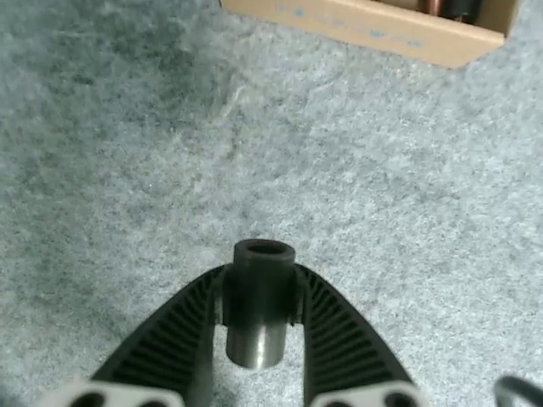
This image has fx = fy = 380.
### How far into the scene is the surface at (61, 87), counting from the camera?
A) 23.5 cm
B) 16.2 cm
A

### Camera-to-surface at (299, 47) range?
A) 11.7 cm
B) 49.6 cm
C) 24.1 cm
C

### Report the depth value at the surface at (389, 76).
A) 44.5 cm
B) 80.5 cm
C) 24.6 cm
C

